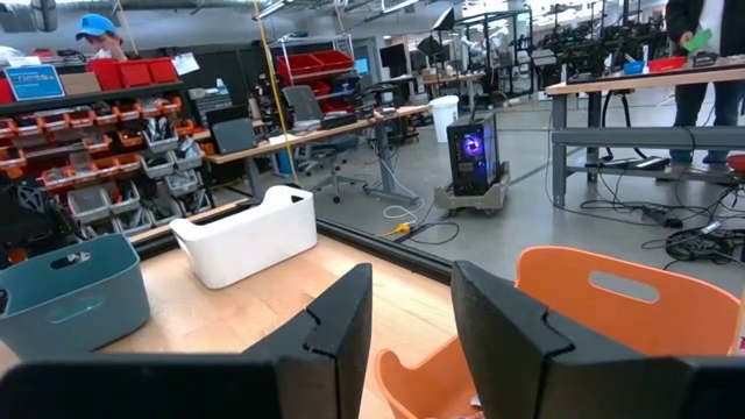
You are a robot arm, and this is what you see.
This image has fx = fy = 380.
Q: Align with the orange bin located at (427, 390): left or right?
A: Right, as far as I can tell.
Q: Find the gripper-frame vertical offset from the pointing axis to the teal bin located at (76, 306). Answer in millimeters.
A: The gripper should go 178 mm down.
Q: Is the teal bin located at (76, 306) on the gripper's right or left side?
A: Left, I think.
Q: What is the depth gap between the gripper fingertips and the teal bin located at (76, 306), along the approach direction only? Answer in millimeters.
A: 241 mm along the approach axis.
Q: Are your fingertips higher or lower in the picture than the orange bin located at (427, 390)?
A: The fingertips are higher in the picture.
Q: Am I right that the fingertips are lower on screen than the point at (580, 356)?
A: No.
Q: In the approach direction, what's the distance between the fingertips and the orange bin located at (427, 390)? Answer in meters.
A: About 0.107 m.
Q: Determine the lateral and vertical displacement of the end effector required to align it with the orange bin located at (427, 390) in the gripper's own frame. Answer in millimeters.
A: Go 26 mm right and 154 mm down.
